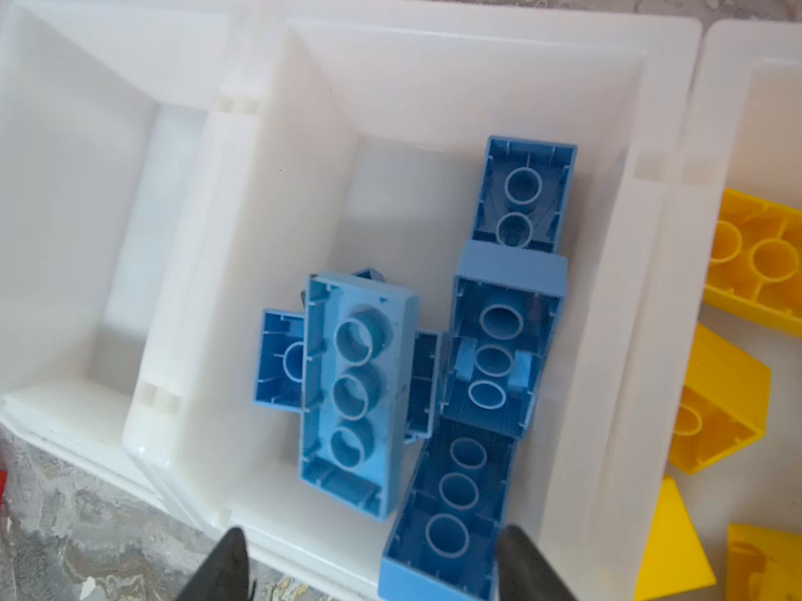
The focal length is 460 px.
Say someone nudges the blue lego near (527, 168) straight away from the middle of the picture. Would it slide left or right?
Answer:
right
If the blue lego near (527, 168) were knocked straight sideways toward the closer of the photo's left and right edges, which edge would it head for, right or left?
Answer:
right
